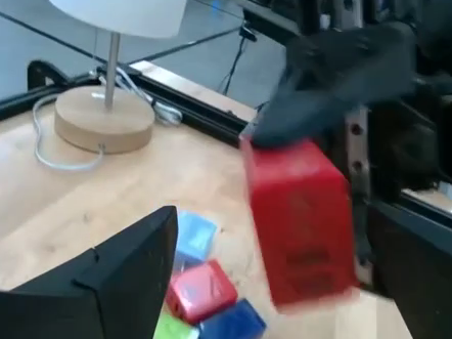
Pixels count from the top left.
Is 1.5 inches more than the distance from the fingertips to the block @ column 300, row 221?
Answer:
yes
